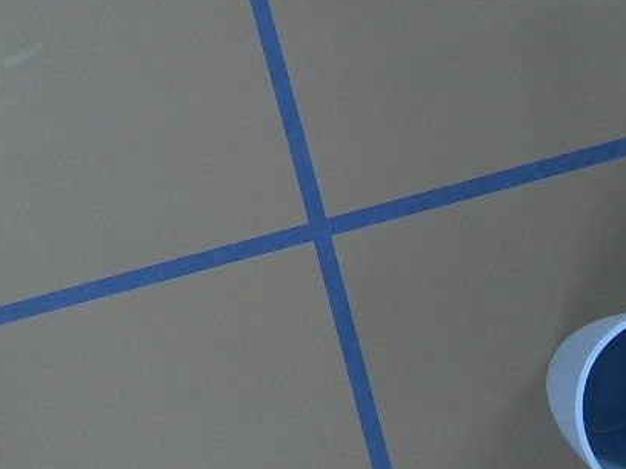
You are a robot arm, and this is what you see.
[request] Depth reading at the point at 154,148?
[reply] approximately 40.8 centimetres
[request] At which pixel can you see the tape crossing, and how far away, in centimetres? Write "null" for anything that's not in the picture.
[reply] 320,228, 39.5 centimetres
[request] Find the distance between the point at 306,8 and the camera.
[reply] approximately 40.6 centimetres
